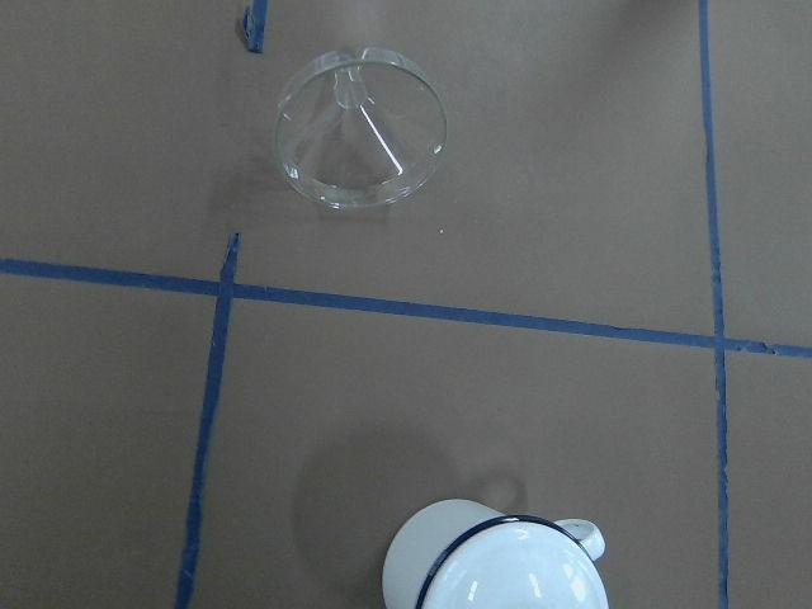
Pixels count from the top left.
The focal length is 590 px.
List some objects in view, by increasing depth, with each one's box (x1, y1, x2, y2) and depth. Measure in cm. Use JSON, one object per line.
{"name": "white enamel mug", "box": [382, 499, 608, 609], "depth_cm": 30.7}
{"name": "clear glass funnel", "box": [275, 47, 447, 208], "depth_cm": 43.5}

